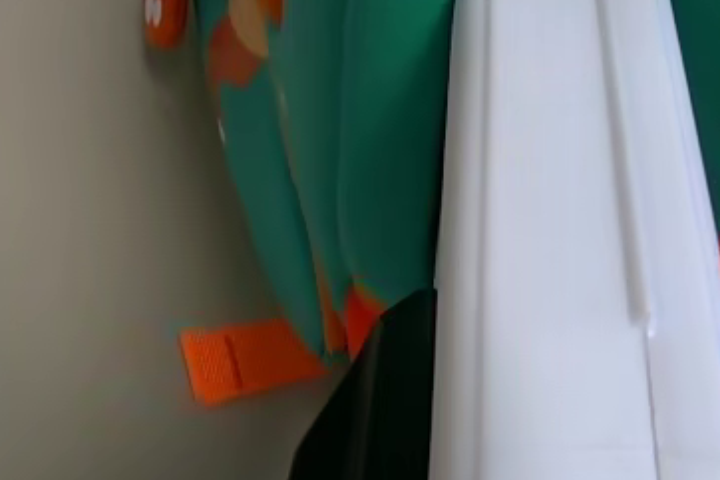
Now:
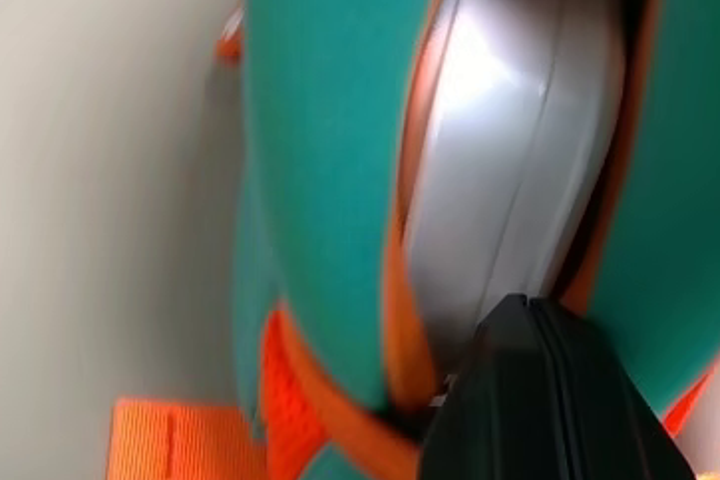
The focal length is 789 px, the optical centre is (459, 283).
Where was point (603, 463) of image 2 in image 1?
on the gripper
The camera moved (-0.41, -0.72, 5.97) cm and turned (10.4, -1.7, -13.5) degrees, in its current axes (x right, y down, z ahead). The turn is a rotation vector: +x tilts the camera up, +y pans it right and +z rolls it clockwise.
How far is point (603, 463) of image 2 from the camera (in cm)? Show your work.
Same point in image 1: it moves with the camera, so can't triangulate
Estimated depth ~ 8.8 cm
